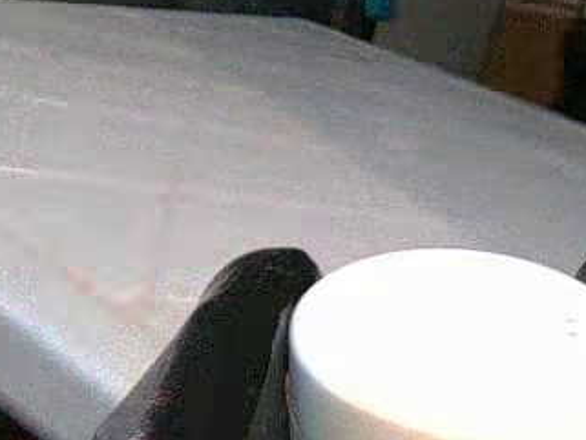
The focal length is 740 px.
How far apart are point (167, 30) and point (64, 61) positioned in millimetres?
210

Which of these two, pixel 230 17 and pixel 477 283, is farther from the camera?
pixel 230 17

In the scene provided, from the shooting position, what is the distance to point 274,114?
582 millimetres

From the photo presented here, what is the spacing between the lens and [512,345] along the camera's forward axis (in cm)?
7.1

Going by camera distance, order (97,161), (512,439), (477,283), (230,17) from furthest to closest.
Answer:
(230,17), (97,161), (477,283), (512,439)

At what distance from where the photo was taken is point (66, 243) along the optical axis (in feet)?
1.075

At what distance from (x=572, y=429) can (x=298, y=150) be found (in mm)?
458

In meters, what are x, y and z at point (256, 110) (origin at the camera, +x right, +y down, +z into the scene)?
(-0.027, -0.083, 0.573)

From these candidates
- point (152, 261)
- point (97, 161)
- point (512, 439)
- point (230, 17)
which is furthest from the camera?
point (230, 17)

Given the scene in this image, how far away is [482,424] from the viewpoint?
0.060 m

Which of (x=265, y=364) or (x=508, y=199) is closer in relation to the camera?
(x=265, y=364)

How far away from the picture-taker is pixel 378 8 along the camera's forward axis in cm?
114.1

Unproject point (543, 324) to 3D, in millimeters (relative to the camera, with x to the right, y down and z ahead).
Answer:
(26, 11, 75)

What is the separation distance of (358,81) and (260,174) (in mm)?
349

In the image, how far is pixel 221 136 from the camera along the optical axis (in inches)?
19.74

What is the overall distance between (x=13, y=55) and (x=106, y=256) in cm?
29.4

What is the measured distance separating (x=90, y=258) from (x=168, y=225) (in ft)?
0.171

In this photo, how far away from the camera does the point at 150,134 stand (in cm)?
47.3

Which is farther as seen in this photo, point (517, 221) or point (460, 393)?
point (517, 221)

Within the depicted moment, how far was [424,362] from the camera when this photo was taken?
0.225 ft

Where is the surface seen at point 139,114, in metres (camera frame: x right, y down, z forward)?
(-0.099, -0.069, 0.504)

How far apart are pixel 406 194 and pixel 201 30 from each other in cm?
40.8

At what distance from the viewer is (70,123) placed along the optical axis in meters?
0.457
